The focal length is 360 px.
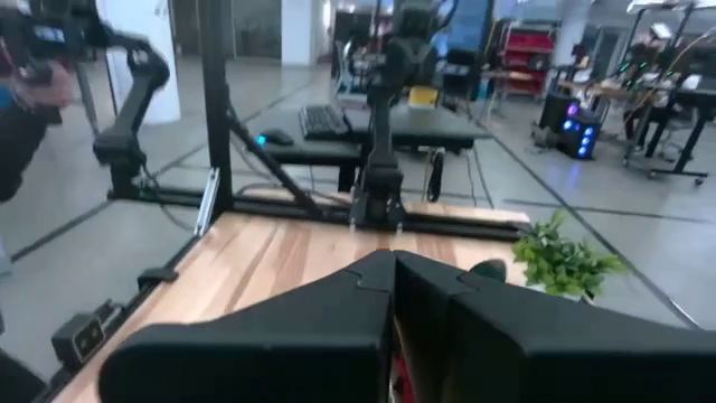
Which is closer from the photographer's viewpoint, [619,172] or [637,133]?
[619,172]

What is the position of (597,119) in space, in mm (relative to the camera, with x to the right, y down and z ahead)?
(2991, -1050, 4530)

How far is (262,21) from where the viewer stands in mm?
5097

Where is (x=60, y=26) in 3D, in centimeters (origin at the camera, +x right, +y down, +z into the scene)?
(-42.3, -25.1, 51.3)

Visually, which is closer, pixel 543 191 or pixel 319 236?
pixel 319 236

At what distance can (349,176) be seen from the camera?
122.4cm

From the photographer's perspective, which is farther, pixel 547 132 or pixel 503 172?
pixel 547 132

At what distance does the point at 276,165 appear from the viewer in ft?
2.636

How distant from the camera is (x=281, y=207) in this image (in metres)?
0.866

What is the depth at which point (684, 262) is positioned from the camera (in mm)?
2573

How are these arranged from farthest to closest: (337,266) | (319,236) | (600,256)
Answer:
(319,236), (337,266), (600,256)

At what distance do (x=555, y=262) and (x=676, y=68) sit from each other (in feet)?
17.138

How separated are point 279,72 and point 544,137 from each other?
3794 mm

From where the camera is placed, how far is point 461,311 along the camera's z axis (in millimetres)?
60

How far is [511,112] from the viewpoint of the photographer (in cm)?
572.2

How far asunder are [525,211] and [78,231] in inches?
128.00

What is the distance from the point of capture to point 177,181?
2772mm

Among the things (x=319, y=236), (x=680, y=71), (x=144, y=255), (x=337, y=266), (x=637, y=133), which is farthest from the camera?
(x=637, y=133)

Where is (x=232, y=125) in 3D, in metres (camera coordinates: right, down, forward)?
(-0.268, -0.163, 0.768)

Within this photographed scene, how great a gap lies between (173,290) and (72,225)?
7.516 ft

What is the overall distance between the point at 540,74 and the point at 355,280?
615.7cm

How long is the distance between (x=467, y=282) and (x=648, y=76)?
591.0cm

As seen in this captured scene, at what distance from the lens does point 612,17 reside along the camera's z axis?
4.690 meters
